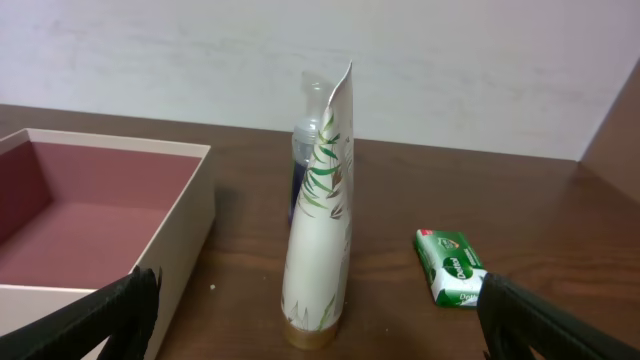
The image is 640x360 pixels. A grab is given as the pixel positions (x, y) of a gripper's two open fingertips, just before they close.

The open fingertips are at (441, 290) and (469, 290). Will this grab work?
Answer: No

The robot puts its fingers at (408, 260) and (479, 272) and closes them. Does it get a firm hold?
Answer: Yes

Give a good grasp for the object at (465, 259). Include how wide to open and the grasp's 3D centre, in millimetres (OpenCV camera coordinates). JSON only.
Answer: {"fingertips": [[411, 273], [487, 279]], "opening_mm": 80, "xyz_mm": [136, 101, 332]}

